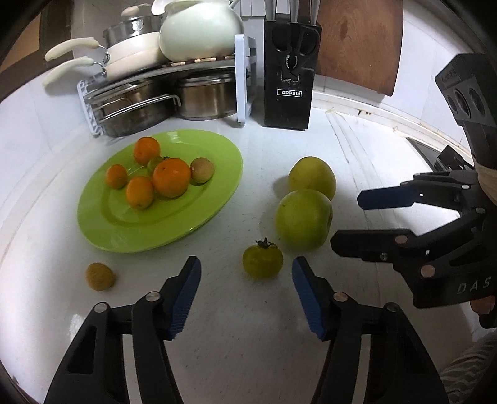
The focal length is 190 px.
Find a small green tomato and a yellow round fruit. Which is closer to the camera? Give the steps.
Small green tomato: at (262, 260), depth ≈ 12.9 cm
Yellow round fruit: at (312, 179), depth ≈ 16.2 cm
Comparison: 12.9 < 16.2
Closer to the camera: small green tomato
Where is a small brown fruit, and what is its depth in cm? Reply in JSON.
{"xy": [99, 276], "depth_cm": 11.8}
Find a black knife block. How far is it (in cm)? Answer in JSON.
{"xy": [288, 80], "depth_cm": 26.0}
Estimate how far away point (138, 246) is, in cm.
14.1
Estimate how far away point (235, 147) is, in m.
0.235
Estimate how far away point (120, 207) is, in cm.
18.9
